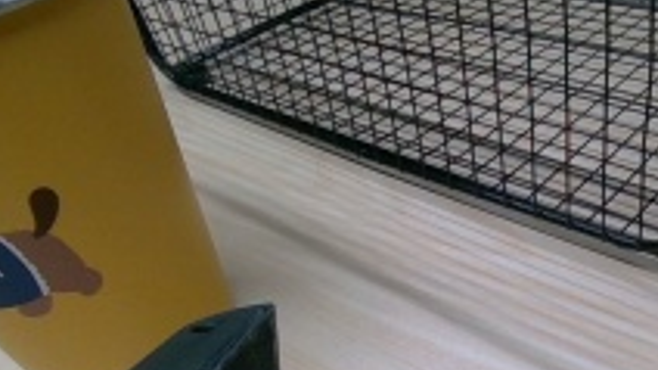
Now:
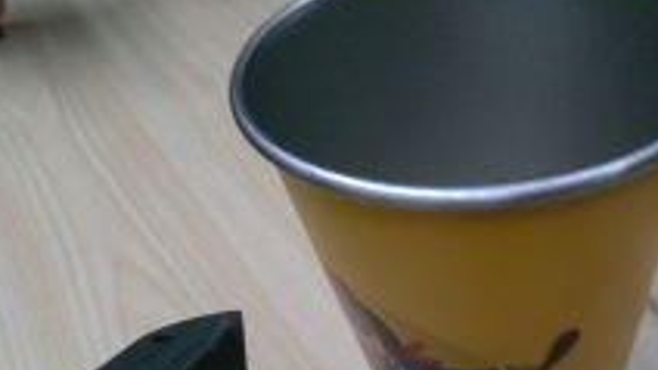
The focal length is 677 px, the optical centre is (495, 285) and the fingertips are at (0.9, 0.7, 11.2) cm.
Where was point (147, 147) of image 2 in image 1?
out of view
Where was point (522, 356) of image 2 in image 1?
[11, 221]
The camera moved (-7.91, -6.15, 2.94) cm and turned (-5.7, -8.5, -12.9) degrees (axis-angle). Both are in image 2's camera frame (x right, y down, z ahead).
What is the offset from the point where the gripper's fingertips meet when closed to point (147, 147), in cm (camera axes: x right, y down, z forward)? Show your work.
Match in image 1: out of view, so can't triangulate
Depth by eye ≈ 30.0 cm
Right of the camera = (x − centre x) × depth / focal length = (147 − 495) × 30.0 / 677 = -15.4 cm
Down from the camera = (y − centre y) × depth / focal length = (147 − 285) × 30.0 / 677 = -6.1 cm
From the fingertips = (right, down, depth) − fingertips = (-15.4, -6.1, 30.0) − (0.9, 0.7, 11.2) = (-16.3, -6.8, 18.8) cm
Would the fingertips close on that exact spot? no
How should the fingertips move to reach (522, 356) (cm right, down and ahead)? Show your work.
Match in image 1: (11, 221)
Lens distortion: small
Corrected for the turn = (11, 221) rotated by (5.7, 8.5, 12.9) degrees = (171, 72)
Shift in x = 171 − 522 = -351 px
Pixels from centre = 171 − 495 = -324 px
Depth = (focal length × move right − pixels from centre × move ahead) / shift = (677 × (-7.91) − (-324) × 2.94) / (-351) = (-5355.07 − (-952.56)) / (-351) = -4402.51 / (-351) = 12.5 cm
Right of the camera = (x − centre x) × depth / focal length = (522 − 495) × 12.5 / 677 = 0.5 cm
Down from the camera = (y − centre y) × depth / focal length = (356 − 285) × 12.5 / 677 = 1.3 cm
From the fingertips = (right, down, depth) − fingertips = (0.5, 1.3, 12.5) − (0.9, 0.7, 11.2) = (-0.4, 0.6, 1.3) cm
Would the fingertips close on that exact spot? maybe
